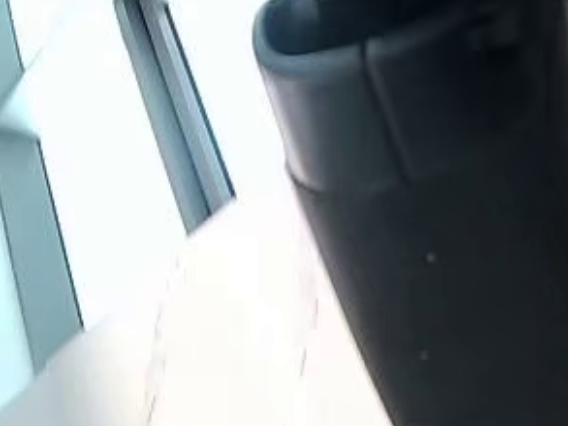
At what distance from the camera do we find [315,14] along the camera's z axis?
0.164 ft

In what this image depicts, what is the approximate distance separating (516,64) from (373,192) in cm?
1.7

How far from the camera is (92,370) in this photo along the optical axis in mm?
1315

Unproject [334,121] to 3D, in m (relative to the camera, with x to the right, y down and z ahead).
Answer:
(0.004, -0.008, 0.051)

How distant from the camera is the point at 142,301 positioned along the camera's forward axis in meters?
1.21

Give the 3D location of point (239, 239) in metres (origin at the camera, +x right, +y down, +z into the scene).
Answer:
(-0.068, 0.043, 1.010)

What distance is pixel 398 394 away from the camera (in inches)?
2.38

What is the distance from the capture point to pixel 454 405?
0.190 ft

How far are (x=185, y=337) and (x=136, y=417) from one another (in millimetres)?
209

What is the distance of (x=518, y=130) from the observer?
46 millimetres

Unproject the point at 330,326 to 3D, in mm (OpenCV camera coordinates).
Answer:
(68, 164, 850)

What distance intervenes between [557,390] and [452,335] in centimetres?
1.2

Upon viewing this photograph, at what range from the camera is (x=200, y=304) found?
107.3 cm

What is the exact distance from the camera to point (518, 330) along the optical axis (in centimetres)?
5.2

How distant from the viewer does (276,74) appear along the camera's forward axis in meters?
0.05
